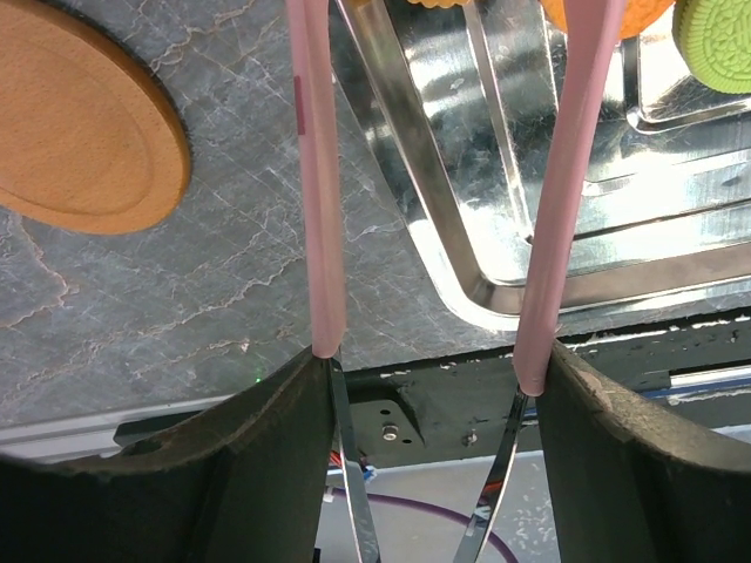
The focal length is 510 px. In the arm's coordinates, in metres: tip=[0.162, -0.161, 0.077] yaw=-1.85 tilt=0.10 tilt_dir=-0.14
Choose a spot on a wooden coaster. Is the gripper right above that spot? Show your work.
Wooden coaster: at (62, 137)
Spot straight below the gripper: (438, 216)
Offset right in the image ≈ -0.128 m
Offset up in the image ≈ 0.032 m
Image right, in the arm's axes = (cos(yaw), sin(yaw)) = (cos(-1.85), sin(-1.85)) = (-0.276, -0.961)
Image up, in the arm's axes = (-sin(yaw), cos(yaw)) = (0.961, -0.276)
Move = offset right · image right + offset up · image up = -0.128 · (-0.276, -0.961) + 0.032 · (0.961, -0.276) = (0.066, 0.114) m
Goal = tip + move = (0.162, -0.161) + (0.066, 0.114) = (0.228, -0.047) m
Length of the move = √(0.066² + 0.114²) = 0.132 m
Lined up (within 0.02 m)? 0.132 ≥ 0.02, so no
